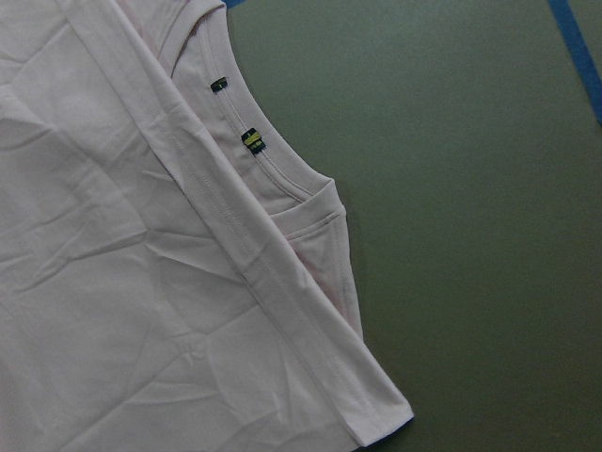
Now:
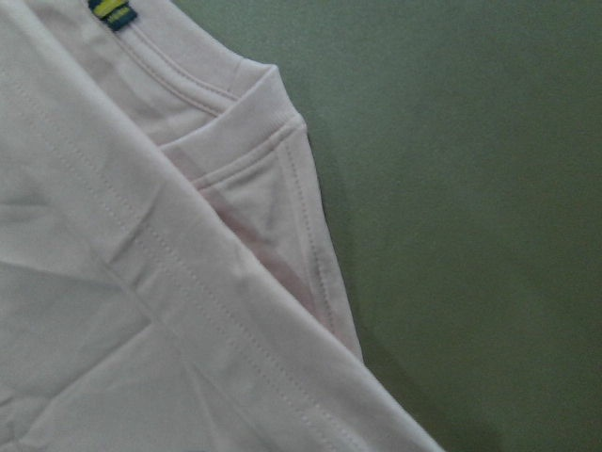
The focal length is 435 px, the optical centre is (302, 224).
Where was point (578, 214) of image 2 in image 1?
[396, 297]
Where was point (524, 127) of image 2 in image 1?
[384, 244]
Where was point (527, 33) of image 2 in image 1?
[403, 196]
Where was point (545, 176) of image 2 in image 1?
[386, 272]
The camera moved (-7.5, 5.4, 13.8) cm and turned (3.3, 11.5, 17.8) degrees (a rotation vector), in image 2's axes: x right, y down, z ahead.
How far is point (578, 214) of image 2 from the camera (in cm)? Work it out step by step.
Same point in image 1: (396, 297)
Lens distortion: small
Without the rotation = (396, 297) rotated by (-3.3, -11.5, -17.8) degrees = (330, 302)
Shift in x = 330 − 578 = -248 px
Pixels from centre = 330 − 302 = 28 px
Depth = (focal length × move right − pixels from centre × move ahead) / shift = (435 × (-7.5) − 28 × 13.8) / (-248) = (-3262.5 − 386.4) / (-248) = -3648.9 / (-248) = 14.7 cm
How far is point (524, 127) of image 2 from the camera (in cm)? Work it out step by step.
Same point in image 1: (384, 244)
Lens distortion: small
Without the rotation = (384, 244) rotated by (-3.3, -11.5, -17.8) degrees = (303, 256)
Shift in x = 303 − 524 = -221 px
Pixels from centre = 303 − 302 = 1 px
Depth = (focal length × move right − pixels from centre × move ahead) / shift = (435 × (-7.5) − 1 × 13.8) / (-221) = (-3262.5 − 13.8) / (-221) = -3276.3 / (-221) = 14.8 cm
